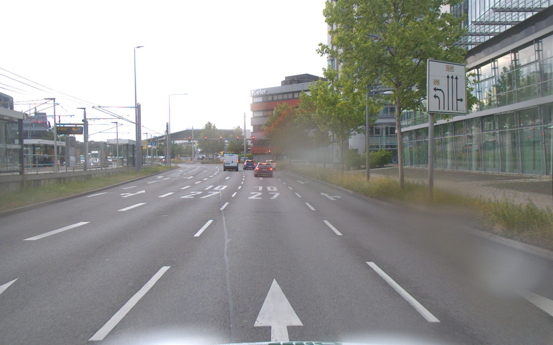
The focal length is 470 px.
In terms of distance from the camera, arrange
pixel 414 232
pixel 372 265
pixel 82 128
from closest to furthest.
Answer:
pixel 372 265 < pixel 414 232 < pixel 82 128

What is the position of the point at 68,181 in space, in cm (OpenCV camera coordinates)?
(-1224, 67, 2681)

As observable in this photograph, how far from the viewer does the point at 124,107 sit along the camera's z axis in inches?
1964

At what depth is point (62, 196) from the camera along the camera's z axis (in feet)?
64.5

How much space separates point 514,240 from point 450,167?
1371 inches

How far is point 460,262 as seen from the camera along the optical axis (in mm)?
7585

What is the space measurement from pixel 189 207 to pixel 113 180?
695 inches

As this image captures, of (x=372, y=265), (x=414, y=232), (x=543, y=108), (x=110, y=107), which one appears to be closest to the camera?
(x=372, y=265)

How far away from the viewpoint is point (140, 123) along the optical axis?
50.5 metres

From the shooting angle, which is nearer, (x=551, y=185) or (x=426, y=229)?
(x=426, y=229)

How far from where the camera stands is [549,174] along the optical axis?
27239 millimetres

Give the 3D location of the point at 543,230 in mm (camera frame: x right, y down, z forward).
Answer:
(5108, 1127, 9065)

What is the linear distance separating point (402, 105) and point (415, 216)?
6110 millimetres

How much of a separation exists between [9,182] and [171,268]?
16.0 meters

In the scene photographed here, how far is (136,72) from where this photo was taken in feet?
141

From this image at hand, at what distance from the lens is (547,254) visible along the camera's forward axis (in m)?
8.06

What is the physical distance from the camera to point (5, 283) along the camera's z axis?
6081 mm

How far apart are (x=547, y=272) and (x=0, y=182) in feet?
63.7

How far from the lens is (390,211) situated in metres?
16.3

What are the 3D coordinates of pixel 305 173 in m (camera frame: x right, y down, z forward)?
(2.77, 0.40, 52.64)

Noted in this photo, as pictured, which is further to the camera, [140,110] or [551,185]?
[140,110]

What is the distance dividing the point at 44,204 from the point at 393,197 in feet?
43.3
